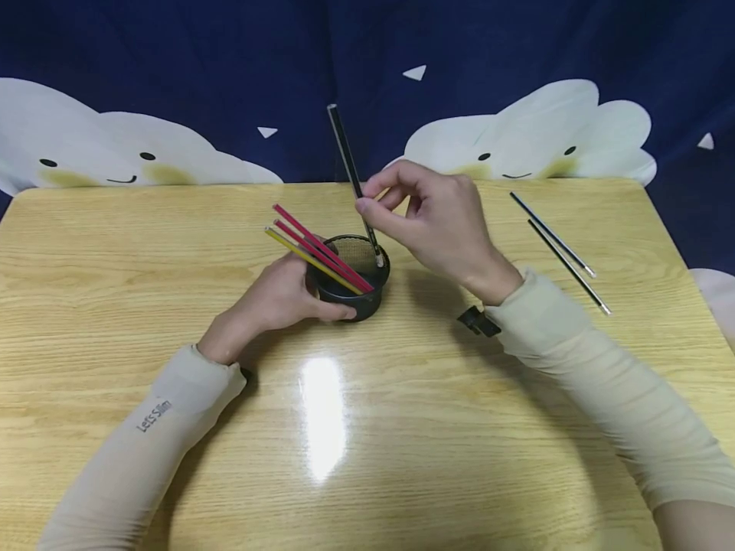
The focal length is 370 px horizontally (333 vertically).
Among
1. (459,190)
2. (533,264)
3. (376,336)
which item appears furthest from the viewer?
(533,264)

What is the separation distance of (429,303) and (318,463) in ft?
0.817

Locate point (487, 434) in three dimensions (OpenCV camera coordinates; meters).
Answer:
(0.135, 0.199, 0.414)

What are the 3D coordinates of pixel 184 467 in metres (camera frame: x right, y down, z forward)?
(-0.195, 0.228, 0.390)

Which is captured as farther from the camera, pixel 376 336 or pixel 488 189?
pixel 488 189

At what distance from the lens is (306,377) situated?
439 mm

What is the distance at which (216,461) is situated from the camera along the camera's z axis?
0.394m

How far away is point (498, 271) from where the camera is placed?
0.296m

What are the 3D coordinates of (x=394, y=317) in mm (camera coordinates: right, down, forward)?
(35, 61, 483)

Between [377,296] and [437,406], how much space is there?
16.3cm

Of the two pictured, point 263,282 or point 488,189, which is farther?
point 488,189

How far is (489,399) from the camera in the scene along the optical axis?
433 mm

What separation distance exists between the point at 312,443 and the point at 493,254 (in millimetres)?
298

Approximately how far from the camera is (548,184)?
0.597m

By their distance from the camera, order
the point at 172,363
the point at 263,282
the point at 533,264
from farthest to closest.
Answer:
the point at 533,264 → the point at 263,282 → the point at 172,363

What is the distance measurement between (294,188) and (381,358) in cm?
32.5

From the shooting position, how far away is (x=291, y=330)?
1.535 ft

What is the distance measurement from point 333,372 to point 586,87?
0.478 meters

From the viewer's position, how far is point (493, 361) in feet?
1.491

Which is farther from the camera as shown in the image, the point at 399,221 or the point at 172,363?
the point at 172,363

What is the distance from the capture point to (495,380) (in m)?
0.444

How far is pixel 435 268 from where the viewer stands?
0.297 meters

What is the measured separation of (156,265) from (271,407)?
0.891ft
